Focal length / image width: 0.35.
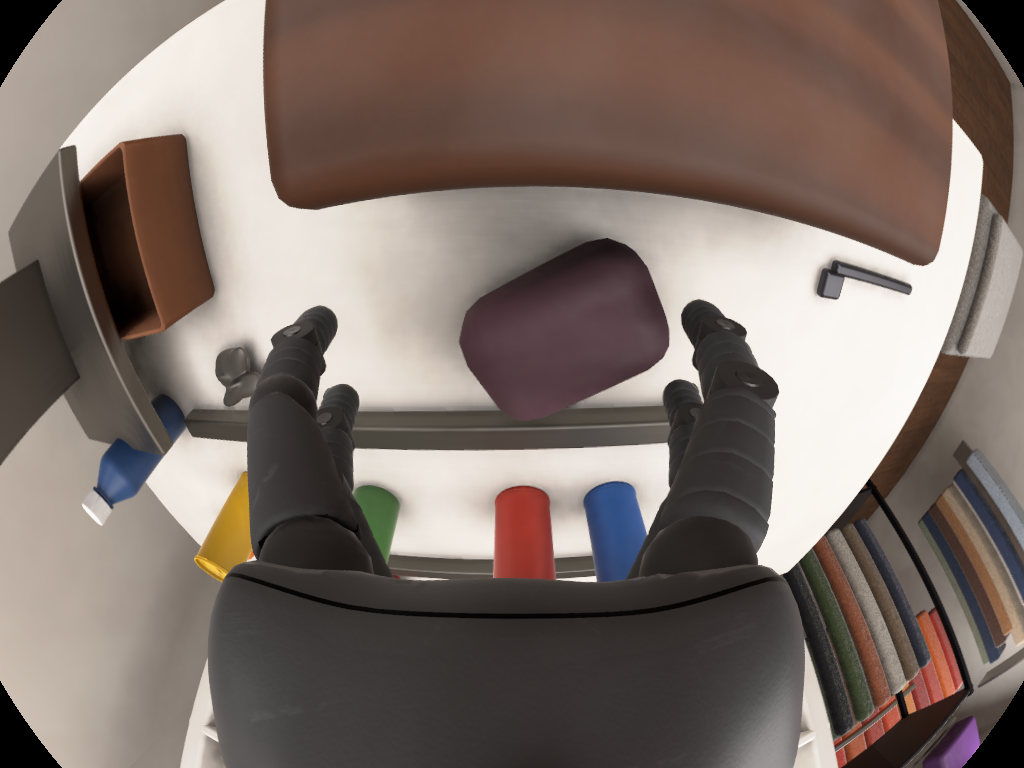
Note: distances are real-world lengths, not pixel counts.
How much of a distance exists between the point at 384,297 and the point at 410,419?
7.5 cm

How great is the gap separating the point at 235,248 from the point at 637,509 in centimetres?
31.7

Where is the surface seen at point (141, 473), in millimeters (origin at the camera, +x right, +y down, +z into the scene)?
(-292, 71, 165)

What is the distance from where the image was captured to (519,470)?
0.248 meters

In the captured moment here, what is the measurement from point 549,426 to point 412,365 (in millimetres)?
86

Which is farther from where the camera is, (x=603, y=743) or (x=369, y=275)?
(x=369, y=275)

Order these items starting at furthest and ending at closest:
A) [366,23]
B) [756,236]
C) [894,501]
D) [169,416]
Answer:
[894,501] → [169,416] → [756,236] → [366,23]

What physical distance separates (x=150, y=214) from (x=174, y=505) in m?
0.447

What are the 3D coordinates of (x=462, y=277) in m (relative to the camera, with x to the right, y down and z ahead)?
(-0.025, -0.053, 0.171)

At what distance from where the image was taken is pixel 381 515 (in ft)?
0.790

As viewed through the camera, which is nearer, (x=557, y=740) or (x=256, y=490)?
(x=557, y=740)

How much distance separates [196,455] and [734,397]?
0.416 metres

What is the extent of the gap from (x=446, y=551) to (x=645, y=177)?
34.0 cm

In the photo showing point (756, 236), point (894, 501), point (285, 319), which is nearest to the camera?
point (756, 236)

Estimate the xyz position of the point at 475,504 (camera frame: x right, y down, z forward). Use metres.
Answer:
(-0.029, 0.096, 0.271)

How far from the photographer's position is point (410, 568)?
1.021 ft

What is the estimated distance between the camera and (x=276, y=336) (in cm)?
9.9

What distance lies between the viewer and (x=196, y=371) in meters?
0.199

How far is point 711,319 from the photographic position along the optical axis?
0.339 feet

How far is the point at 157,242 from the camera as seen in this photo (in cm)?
11.0

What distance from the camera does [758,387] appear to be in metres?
0.070

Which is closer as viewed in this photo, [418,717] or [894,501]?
[418,717]

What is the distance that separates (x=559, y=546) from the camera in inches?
12.23
